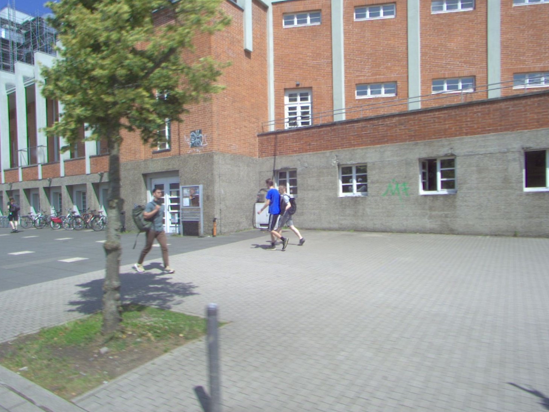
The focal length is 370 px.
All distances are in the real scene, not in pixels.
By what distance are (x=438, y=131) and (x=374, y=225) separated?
148 inches

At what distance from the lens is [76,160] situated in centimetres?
2266

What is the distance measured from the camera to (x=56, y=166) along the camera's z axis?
23972 mm

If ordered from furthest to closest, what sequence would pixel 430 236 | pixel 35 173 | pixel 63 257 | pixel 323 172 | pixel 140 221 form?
1. pixel 35 173
2. pixel 323 172
3. pixel 430 236
4. pixel 63 257
5. pixel 140 221

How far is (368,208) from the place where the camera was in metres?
13.6

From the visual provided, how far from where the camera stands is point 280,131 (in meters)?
15.5

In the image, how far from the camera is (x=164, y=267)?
787cm

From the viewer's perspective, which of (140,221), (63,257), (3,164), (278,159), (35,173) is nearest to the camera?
(140,221)

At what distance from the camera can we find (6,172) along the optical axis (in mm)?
28116

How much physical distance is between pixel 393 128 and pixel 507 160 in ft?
11.8

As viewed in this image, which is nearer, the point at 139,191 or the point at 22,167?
the point at 139,191

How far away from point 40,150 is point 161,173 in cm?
1471

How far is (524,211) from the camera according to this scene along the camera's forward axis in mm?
11105

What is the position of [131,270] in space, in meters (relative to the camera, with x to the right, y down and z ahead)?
(-2.98, 1.30, 7.58)

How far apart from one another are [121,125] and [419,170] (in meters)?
11.1

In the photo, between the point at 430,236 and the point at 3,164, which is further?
the point at 3,164

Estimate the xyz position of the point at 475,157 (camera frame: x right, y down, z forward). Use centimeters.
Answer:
(636, -146, 1179)

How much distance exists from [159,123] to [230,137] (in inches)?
426

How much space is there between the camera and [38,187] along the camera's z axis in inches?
1038

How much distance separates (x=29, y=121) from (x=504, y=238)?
115 ft

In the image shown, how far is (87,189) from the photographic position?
916 inches

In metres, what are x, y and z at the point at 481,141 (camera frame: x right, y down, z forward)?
(6.49, -1.96, 11.68)
